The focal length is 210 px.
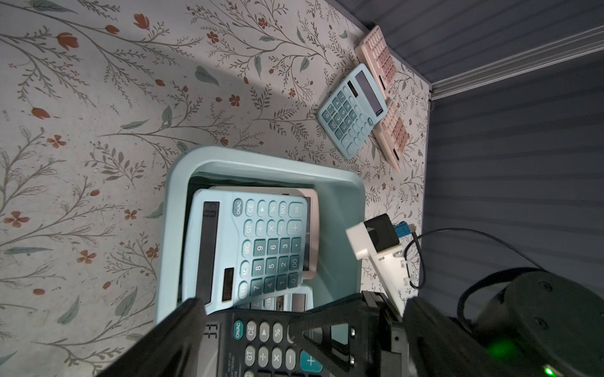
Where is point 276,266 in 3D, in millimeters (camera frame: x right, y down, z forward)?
(-31, 90, 261)

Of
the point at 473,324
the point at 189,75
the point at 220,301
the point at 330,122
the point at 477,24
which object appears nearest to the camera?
the point at 473,324

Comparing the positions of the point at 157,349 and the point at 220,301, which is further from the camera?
the point at 220,301

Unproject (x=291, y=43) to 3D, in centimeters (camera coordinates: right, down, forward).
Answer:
(-1.8, -23.6, 36.8)

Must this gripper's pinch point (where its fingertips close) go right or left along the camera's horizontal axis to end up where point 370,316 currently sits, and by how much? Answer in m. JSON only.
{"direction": "right", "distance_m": 0.058}

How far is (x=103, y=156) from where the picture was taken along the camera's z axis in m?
0.232

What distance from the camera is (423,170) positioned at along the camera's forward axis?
648mm

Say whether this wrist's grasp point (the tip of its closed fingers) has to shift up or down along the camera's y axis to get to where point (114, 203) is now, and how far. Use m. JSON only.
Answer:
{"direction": "up", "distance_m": 0.034}

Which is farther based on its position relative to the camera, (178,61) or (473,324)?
(178,61)

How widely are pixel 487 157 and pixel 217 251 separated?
2.443 feet

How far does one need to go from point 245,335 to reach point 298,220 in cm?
12.9

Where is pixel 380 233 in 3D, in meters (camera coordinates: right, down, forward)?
(0.078, 0.042, 0.209)

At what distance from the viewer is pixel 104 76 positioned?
9.10 inches

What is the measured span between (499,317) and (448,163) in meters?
0.657

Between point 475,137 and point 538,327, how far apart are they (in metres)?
0.674

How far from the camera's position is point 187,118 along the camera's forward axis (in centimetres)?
27.8

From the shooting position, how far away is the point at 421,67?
2.102 ft

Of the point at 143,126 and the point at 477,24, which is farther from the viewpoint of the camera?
the point at 477,24

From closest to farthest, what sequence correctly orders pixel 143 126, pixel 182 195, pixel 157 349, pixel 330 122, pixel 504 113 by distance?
pixel 157 349, pixel 182 195, pixel 143 126, pixel 330 122, pixel 504 113

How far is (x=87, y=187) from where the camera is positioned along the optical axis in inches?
8.87

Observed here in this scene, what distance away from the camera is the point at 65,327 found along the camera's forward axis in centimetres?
21.8

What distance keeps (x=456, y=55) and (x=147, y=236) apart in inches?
31.22

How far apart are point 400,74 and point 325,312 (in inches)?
23.43

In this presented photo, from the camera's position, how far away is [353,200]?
0.268 meters

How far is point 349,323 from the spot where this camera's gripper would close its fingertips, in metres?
0.117

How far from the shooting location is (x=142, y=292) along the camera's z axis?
0.254m

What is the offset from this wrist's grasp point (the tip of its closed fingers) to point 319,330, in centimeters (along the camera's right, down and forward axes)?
(1.7, 7.6, 10.6)
